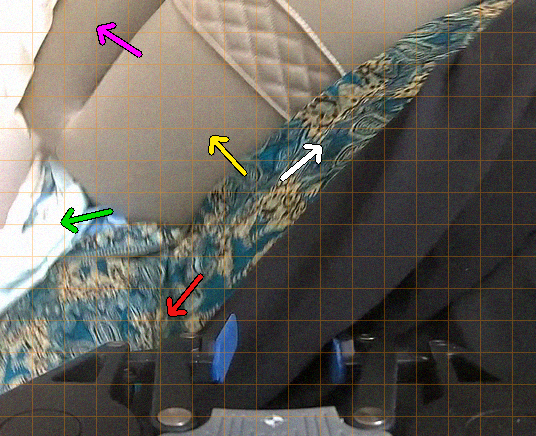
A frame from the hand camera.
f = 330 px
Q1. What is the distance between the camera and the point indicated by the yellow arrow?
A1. roughly 408 mm

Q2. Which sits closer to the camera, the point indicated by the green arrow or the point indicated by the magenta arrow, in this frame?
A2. the point indicated by the magenta arrow

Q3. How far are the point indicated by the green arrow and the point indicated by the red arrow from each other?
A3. roughly 254 mm

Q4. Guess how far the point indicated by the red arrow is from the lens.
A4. roughly 362 mm

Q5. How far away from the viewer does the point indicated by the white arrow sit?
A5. roughly 318 mm

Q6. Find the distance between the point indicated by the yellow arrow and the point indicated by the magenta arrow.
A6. roughly 237 mm

